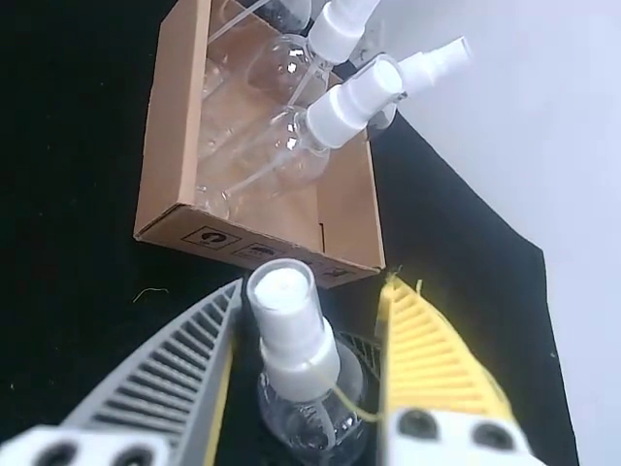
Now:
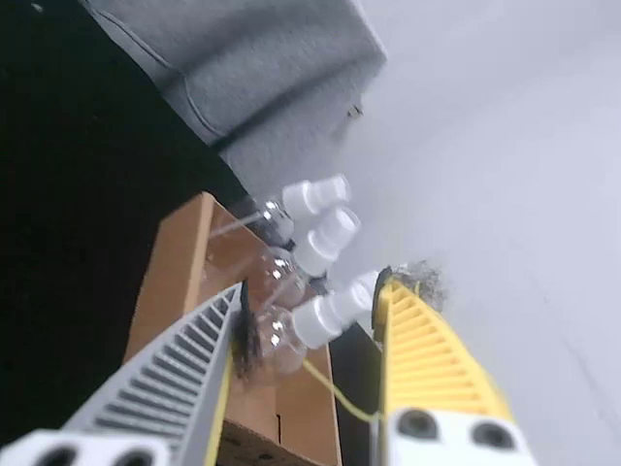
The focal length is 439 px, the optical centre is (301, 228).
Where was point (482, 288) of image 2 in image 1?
[561, 76]
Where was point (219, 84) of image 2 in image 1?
out of view
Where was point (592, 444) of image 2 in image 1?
out of view
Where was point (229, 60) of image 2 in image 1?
out of view
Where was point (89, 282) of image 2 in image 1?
[89, 102]
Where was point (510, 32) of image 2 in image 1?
out of view
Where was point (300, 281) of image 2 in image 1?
[322, 71]
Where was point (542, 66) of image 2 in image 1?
out of view
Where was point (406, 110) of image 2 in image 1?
out of view
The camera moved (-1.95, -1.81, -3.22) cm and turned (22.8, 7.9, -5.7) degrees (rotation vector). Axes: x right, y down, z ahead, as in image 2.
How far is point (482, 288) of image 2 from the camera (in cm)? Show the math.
Match in image 1: (561, 76)
Lens distortion: small
Corrected for the turn = (561, 76) rotated by (-22.8, -7.9, 5.7) degrees = (480, 281)
Disparity in y = 281 − 288 = -7 px, too small to triangulate
Depth ≈ 112.0 cm
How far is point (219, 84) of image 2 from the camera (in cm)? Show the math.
Match in image 1: out of view, so can't triangulate
Depth ≈ 65.3 cm
